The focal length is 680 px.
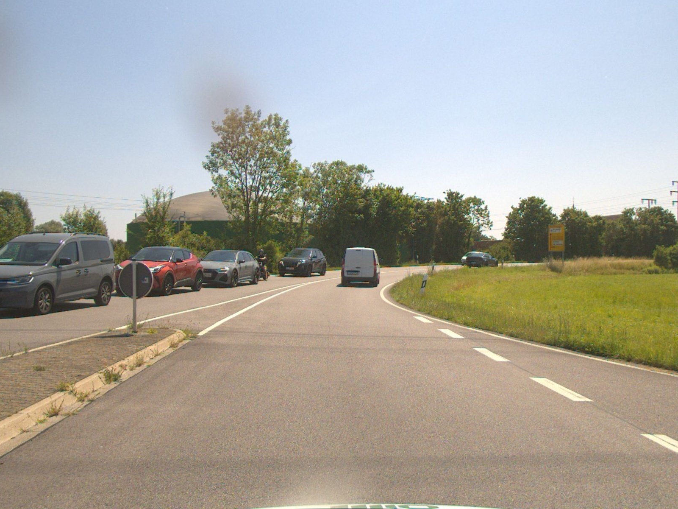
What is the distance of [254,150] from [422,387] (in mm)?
37634

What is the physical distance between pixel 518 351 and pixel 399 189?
57092 mm

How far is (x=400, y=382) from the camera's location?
334 inches

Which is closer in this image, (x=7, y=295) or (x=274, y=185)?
(x=7, y=295)

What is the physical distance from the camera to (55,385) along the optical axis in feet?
24.0

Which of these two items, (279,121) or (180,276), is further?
(279,121)

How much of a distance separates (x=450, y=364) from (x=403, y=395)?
7.96ft

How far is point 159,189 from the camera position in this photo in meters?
34.3

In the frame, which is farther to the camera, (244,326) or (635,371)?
(244,326)

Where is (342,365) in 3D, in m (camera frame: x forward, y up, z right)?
(9.68, -1.50, 0.04)

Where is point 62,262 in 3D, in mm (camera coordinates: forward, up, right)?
(16176, -171, -6513)

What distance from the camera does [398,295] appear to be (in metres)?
25.3

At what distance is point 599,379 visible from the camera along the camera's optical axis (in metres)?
9.07

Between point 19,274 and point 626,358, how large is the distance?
493 inches

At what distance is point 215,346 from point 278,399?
3907 millimetres

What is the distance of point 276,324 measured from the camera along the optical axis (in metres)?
14.8

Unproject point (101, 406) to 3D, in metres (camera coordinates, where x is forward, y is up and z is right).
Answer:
(6.85, -1.44, -2.36)

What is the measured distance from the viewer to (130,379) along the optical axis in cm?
826

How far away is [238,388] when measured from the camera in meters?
7.85

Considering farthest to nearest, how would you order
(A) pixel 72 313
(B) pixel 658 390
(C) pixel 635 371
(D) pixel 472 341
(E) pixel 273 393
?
(A) pixel 72 313 → (D) pixel 472 341 → (C) pixel 635 371 → (B) pixel 658 390 → (E) pixel 273 393

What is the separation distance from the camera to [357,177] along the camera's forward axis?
63.0 metres

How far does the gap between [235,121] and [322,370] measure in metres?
37.4

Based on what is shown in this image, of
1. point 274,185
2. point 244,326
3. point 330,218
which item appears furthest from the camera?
point 330,218
